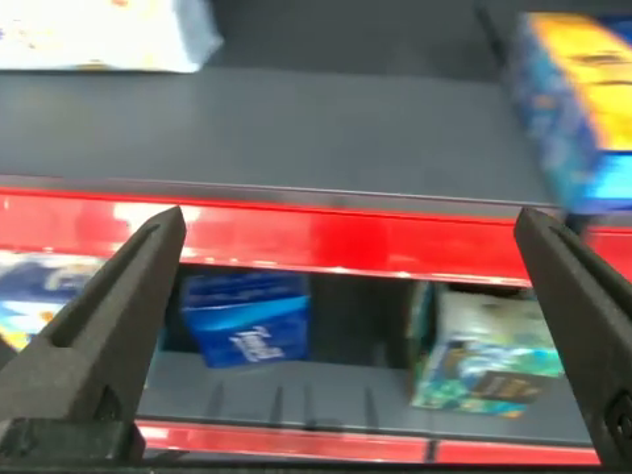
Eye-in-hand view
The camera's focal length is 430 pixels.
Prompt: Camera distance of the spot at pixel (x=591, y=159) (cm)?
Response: approximately 22 centimeters

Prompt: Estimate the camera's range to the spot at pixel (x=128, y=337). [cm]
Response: approximately 9 centimeters

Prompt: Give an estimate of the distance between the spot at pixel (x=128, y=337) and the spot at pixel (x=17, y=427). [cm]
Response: approximately 3 centimeters

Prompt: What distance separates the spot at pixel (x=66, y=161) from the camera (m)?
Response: approximately 0.26 meters

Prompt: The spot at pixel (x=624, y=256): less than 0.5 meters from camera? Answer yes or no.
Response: yes

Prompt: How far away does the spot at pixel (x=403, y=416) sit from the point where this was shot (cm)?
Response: approximately 56 centimeters

